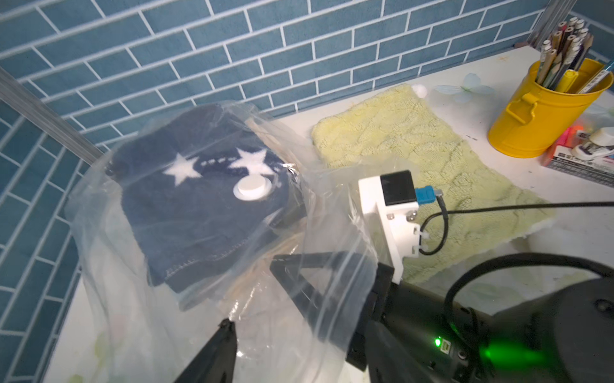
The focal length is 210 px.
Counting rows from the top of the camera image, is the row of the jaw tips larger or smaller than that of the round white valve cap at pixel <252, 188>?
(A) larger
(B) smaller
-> A
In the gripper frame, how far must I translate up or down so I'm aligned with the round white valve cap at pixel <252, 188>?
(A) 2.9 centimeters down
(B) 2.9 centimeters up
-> A
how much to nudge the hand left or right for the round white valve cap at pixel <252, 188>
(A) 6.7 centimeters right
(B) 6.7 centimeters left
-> B
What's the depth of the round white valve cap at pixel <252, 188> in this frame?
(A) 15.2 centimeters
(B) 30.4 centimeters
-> B
